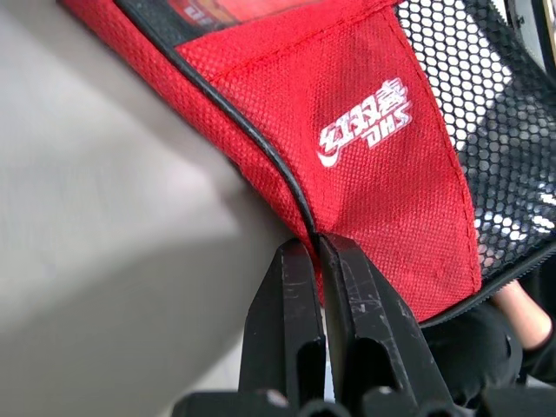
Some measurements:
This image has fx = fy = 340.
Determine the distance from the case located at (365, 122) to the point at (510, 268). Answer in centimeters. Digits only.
8.2

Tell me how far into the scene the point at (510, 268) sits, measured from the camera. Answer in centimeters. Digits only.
13.1

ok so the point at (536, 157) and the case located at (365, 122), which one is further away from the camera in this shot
point at (536, 157)

